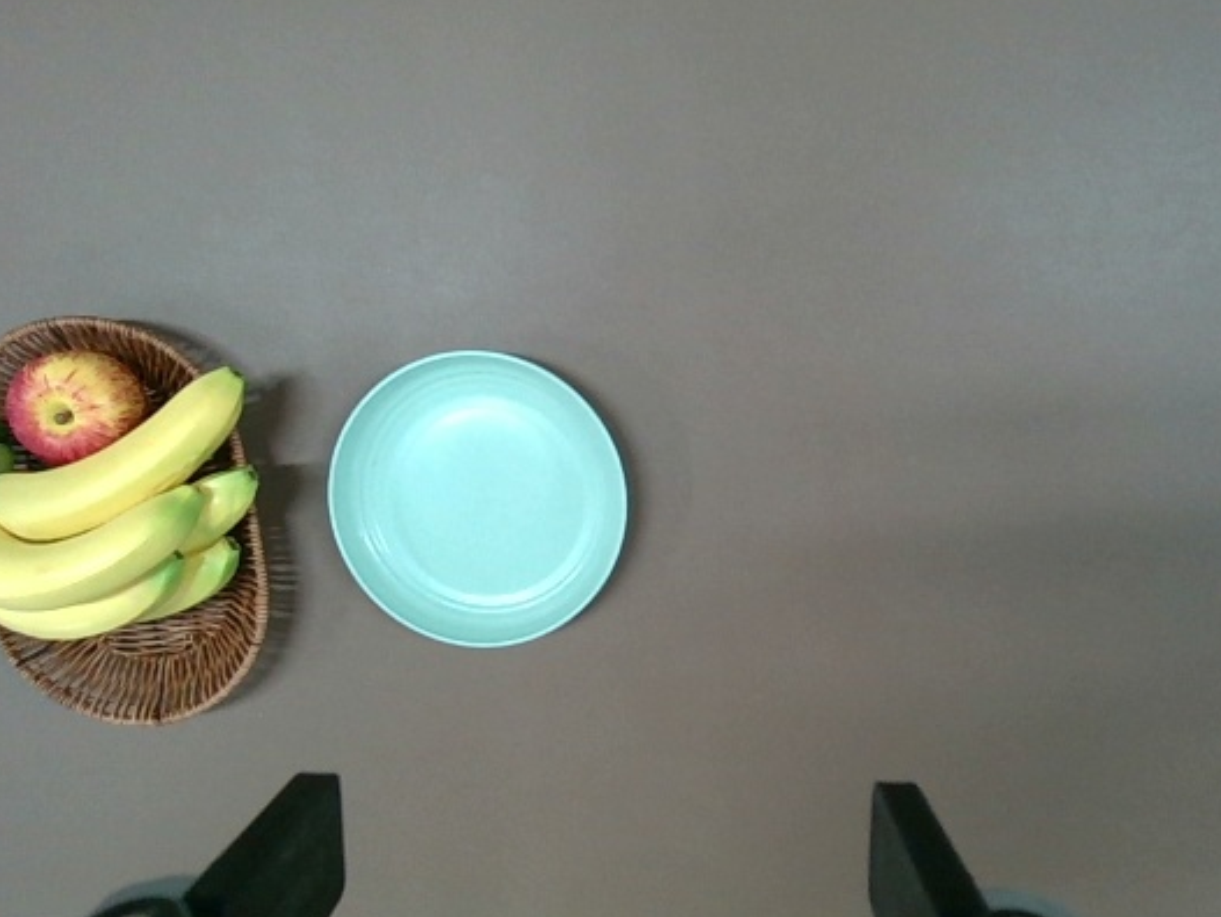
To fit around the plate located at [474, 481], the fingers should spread 19.8 centimeters.
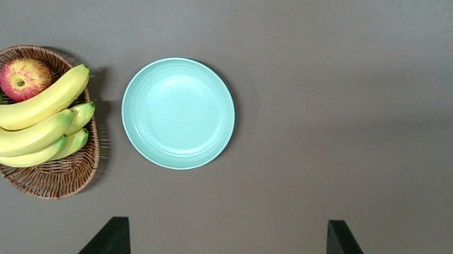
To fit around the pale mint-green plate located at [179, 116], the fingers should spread 19.9 centimeters.
